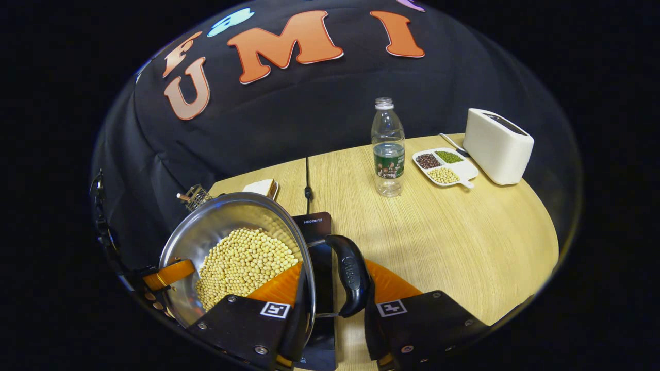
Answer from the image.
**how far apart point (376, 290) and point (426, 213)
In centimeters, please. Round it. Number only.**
24

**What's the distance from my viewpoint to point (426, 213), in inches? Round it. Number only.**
11

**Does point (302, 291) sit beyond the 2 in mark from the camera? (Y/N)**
Y.

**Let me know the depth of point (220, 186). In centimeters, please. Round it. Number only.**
52

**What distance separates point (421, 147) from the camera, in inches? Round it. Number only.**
17

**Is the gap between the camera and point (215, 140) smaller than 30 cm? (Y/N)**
N.

